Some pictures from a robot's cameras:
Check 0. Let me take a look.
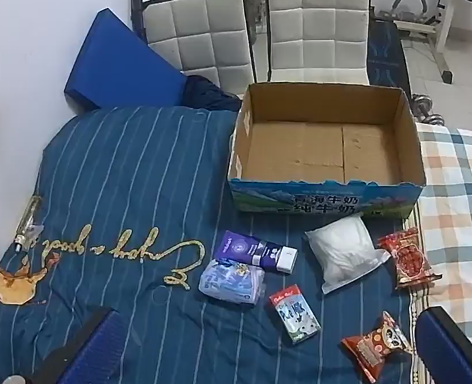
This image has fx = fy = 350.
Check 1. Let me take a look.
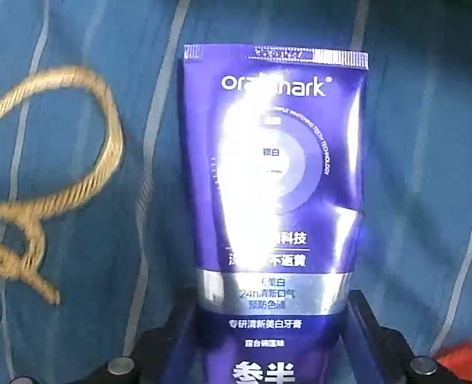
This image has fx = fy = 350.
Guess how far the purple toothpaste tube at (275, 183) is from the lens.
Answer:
93 millimetres.
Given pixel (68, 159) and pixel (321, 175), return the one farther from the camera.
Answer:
The farther one is pixel (68, 159).
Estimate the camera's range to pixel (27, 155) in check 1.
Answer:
It's about 122 millimetres away.
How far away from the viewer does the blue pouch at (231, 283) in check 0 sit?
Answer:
Estimated at 573 millimetres.
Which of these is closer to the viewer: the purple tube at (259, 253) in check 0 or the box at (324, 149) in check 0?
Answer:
That's the purple tube.
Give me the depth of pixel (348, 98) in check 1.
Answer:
Looks like 90 millimetres.
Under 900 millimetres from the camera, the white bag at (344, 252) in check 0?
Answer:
yep
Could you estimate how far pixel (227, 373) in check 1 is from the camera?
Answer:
Roughly 103 millimetres from the viewpoint.
